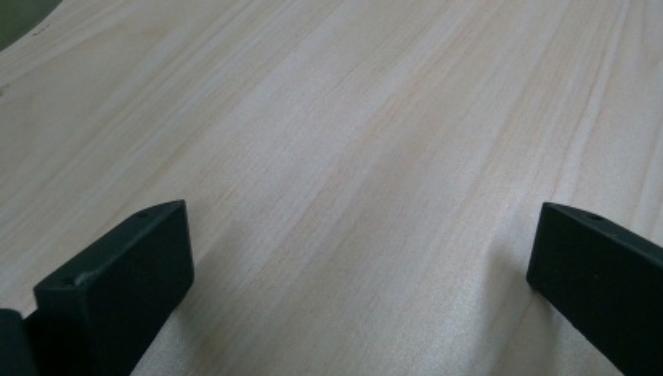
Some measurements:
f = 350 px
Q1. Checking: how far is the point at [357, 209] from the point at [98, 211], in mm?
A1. 79

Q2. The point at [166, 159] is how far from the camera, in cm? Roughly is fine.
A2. 11

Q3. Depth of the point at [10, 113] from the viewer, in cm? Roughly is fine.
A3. 12

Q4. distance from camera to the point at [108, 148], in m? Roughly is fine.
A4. 0.12

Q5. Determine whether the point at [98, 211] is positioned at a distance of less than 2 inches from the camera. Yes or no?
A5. no

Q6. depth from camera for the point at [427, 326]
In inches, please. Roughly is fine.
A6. 4

